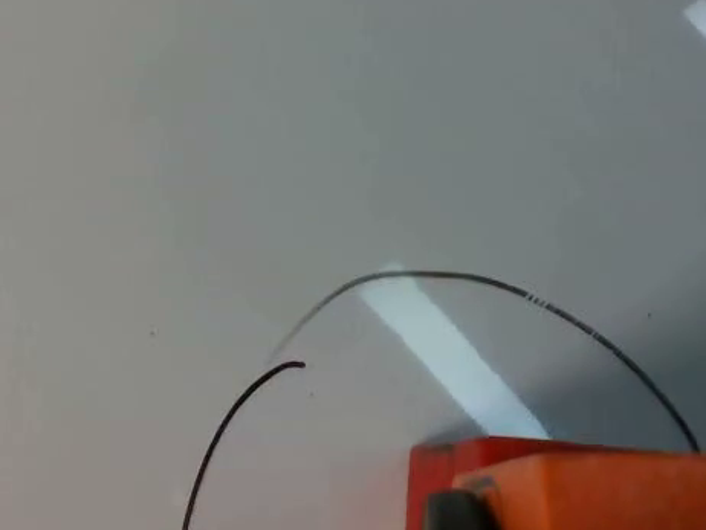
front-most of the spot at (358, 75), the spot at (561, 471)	The spot at (561, 471)
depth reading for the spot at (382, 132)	232 mm
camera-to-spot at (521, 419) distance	217 mm
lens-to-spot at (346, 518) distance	206 mm
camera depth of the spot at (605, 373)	224 mm
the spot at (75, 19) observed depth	228 mm
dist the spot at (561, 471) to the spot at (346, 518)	118 mm
